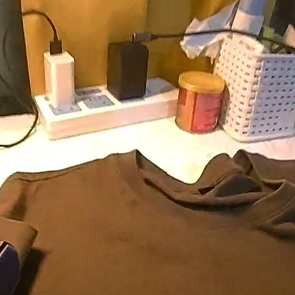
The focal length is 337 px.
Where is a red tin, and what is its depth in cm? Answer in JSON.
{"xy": [200, 109], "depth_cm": 38.9}
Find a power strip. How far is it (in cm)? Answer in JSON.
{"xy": [105, 111], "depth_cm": 38.1}
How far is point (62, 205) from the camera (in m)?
0.273
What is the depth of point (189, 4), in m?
0.427
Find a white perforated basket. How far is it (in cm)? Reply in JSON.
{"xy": [262, 94], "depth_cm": 36.6}
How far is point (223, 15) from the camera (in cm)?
38.4
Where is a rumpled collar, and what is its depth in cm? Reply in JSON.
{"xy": [221, 193], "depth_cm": 28.6}
